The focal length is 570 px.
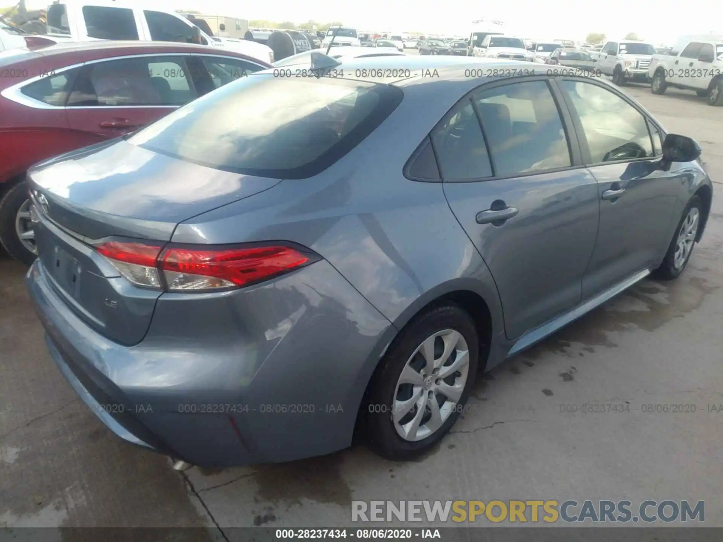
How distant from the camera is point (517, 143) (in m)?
2.70

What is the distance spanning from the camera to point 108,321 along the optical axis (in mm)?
1924

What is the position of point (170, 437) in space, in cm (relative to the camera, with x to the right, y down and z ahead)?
(-63, 55, 186)

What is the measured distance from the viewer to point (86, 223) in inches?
75.7

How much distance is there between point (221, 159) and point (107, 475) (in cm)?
140

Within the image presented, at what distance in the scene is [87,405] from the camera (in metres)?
2.10

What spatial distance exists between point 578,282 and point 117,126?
345 cm

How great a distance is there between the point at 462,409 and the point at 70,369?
1.73 metres

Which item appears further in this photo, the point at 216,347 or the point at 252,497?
the point at 252,497

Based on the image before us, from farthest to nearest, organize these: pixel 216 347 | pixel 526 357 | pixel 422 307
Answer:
pixel 526 357
pixel 422 307
pixel 216 347

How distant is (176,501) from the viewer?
7.44ft

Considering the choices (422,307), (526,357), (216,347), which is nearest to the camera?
(216,347)

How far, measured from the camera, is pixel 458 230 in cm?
228

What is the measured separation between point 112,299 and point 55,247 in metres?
0.52

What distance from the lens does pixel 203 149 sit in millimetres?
2287

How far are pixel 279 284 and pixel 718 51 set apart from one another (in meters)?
20.0

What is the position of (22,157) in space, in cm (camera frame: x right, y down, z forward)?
(-232, -78, 389)

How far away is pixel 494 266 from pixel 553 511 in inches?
40.5

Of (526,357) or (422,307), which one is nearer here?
(422,307)

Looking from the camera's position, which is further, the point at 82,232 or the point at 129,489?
the point at 129,489

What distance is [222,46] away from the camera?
34.9 feet

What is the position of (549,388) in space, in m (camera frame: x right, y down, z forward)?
(1.01, 0.64, 3.06)

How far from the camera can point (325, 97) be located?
8.11 feet
